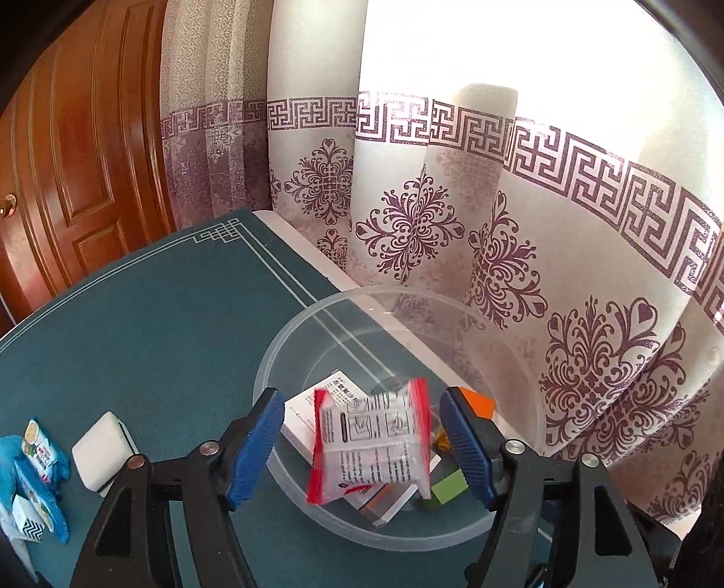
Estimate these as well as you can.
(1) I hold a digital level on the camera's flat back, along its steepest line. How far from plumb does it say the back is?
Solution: about 40 degrees
